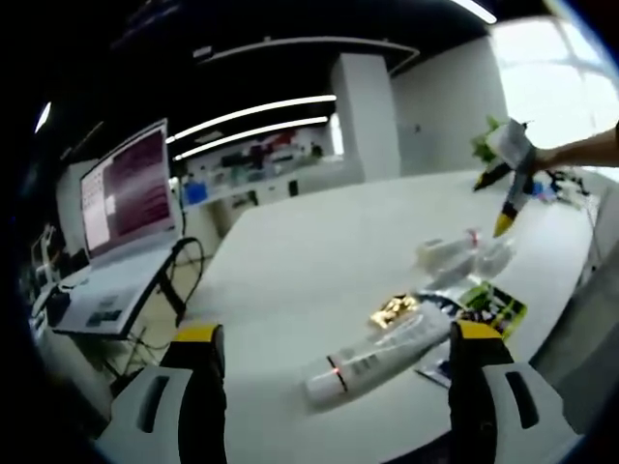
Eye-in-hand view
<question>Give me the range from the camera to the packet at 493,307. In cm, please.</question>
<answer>approximately 20.2 cm</answer>
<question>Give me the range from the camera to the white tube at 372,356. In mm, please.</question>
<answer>approximately 174 mm</answer>
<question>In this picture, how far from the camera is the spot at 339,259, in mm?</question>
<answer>approximately 418 mm</answer>
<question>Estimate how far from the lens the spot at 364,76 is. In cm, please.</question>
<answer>approximately 212.5 cm</answer>
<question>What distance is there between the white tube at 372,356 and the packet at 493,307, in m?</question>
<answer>approximately 0.186 m</answer>
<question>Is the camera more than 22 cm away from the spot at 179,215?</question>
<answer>yes</answer>
